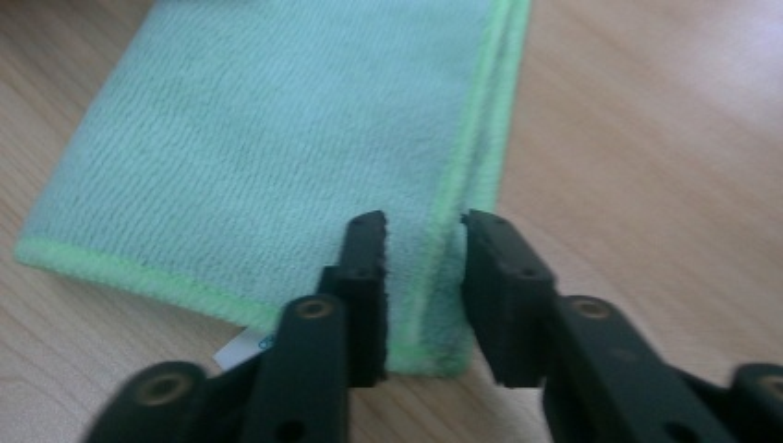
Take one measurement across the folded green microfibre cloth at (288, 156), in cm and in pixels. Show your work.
Real size ≈ 11.6 cm
Edge pixels: (82, 121), (495, 192)
Size in the image = √((495 - 82)² + (192 - 121)²) = 419 px
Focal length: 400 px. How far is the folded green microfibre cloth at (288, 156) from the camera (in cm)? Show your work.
Depth = focal length · real size / size in the image = 400 · 11.6 / 419 = 11.1 cm
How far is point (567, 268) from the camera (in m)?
0.120
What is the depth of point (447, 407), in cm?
10.8
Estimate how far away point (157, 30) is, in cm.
12.5
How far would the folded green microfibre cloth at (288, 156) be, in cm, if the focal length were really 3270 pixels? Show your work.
Depth = focal length · real size / size in the image = 3270 · 11.6 / 419 = 90.5 cm
